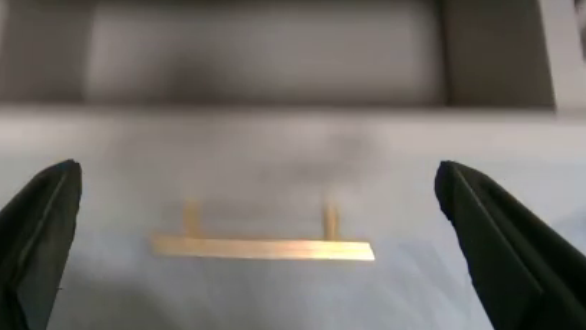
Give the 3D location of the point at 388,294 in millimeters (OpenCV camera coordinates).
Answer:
(144, 202, 744)

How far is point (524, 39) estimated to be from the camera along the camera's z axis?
296mm

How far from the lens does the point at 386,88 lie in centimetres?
44.3

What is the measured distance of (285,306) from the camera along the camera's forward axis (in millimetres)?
730

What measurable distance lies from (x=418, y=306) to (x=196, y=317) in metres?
0.345

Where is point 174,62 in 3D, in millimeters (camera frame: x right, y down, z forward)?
(-111, -95, 429)

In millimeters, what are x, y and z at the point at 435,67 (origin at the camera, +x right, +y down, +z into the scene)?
(125, -87, 445)

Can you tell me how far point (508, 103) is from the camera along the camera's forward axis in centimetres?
32.6

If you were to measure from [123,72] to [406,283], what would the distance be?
0.538 meters

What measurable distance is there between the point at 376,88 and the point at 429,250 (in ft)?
1.335

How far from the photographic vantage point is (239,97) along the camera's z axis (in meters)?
0.431

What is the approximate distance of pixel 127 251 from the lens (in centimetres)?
73.4

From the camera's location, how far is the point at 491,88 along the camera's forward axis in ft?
1.141

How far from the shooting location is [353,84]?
0.442 m

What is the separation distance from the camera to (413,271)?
0.752 metres
